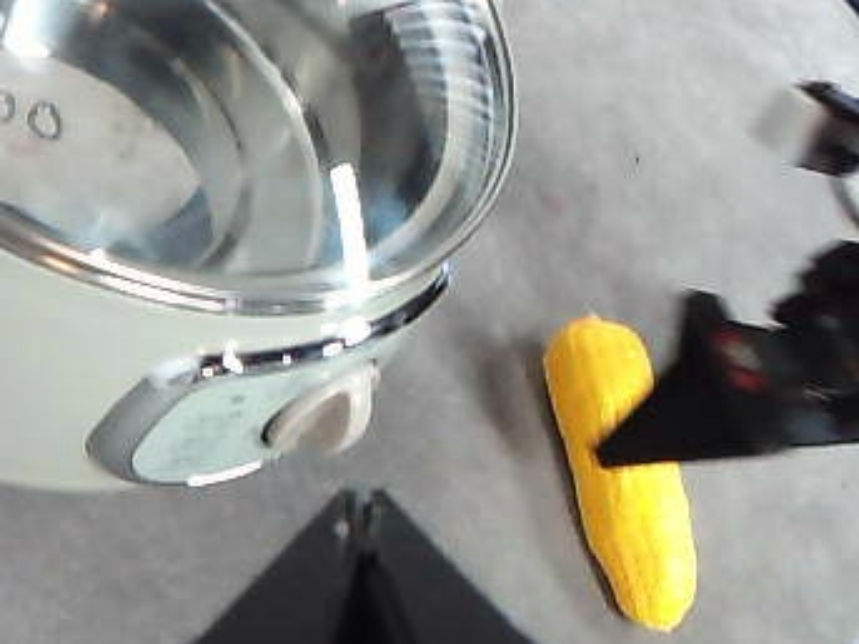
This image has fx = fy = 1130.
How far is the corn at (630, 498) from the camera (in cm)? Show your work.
Physical size ~ 13.5 cm
Edges: (585, 316), (663, 629)
Apparent size = sqrt((663 - 585)**2 + (629 - 316)**2) = 323 px
Depth = focal length * physical size / apparent size = 1130 * 13.5 / 323 = 47.2 cm
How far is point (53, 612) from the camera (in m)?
0.355
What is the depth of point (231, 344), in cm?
28.5
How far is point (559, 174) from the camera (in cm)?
60.3
